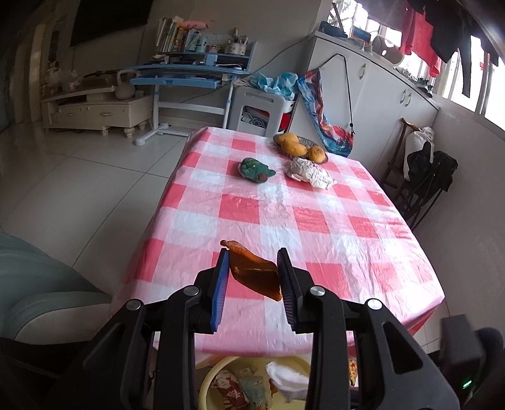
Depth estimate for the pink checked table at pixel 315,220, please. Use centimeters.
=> 29.4 centimeters
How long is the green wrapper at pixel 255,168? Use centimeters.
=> 5.7 centimeters
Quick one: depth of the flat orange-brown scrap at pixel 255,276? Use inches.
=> 4.4 inches
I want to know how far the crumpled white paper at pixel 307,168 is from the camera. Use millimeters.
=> 363 millimeters
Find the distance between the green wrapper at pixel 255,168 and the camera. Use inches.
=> 12.8 inches
